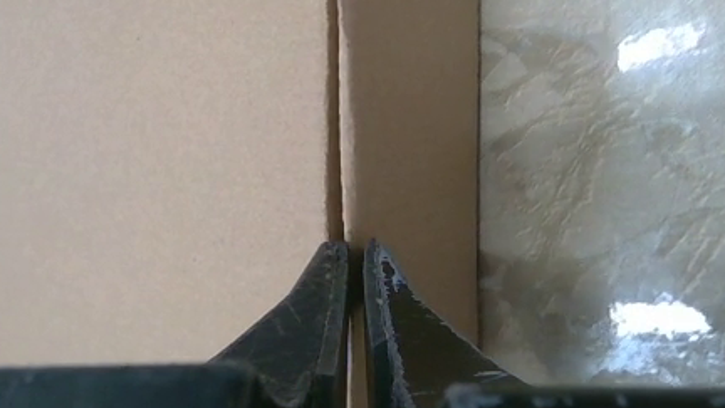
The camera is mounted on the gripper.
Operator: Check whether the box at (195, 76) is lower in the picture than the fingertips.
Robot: No.
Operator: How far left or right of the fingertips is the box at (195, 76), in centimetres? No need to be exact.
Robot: Left by 4 centimetres.
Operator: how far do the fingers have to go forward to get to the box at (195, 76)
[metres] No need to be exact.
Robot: 0.05 metres.
